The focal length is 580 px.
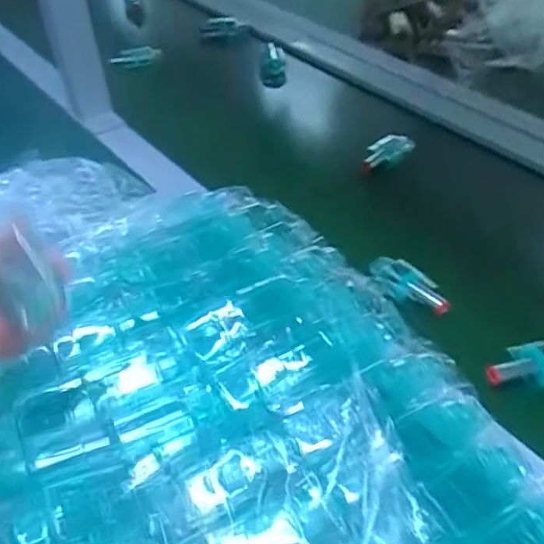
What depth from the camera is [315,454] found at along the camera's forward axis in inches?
14.06

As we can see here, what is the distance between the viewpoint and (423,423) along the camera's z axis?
0.380 m

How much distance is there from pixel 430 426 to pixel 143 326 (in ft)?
0.688

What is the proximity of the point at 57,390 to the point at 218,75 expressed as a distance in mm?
820

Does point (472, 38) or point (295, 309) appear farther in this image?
point (472, 38)

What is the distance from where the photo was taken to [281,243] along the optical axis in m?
0.500

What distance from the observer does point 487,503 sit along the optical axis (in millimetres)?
344

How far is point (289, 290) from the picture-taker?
0.425m

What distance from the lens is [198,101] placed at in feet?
3.767

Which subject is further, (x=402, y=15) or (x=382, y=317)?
(x=402, y=15)

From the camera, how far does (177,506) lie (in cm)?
32.5

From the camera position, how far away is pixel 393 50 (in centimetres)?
90.1

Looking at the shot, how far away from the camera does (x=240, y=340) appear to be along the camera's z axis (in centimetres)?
39.5

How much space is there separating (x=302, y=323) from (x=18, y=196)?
0.769ft

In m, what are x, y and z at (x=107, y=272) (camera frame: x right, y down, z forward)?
(-0.126, 0.000, 0.439)

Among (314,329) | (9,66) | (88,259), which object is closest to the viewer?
(314,329)

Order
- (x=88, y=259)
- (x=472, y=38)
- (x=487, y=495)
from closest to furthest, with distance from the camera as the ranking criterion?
(x=487, y=495), (x=88, y=259), (x=472, y=38)

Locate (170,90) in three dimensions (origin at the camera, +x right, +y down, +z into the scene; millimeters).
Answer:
(-191, -341, 1080)

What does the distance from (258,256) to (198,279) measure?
5.1 cm

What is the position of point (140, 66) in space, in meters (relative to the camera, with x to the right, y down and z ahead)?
(-0.220, -0.344, 0.959)

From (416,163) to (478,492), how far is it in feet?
2.671

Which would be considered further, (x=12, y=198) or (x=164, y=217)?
(x=164, y=217)

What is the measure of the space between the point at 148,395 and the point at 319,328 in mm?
125
